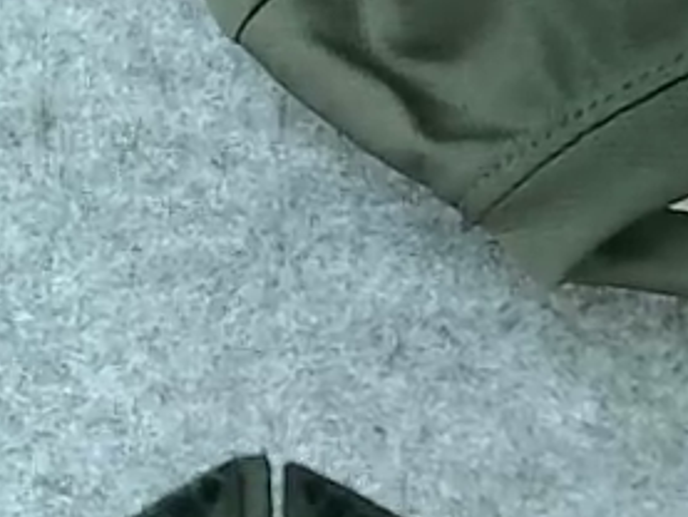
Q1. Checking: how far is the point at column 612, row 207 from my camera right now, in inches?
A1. It's about 7.2 in away.

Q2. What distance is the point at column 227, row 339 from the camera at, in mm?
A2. Maybe 233 mm.

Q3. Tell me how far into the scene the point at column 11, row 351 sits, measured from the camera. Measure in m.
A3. Its depth is about 0.245 m.

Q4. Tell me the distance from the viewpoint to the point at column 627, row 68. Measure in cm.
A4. It's about 18.5 cm away.

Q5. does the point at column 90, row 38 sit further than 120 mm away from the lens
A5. Yes.

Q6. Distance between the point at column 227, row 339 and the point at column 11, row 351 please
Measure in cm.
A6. Close to 5.0 cm.

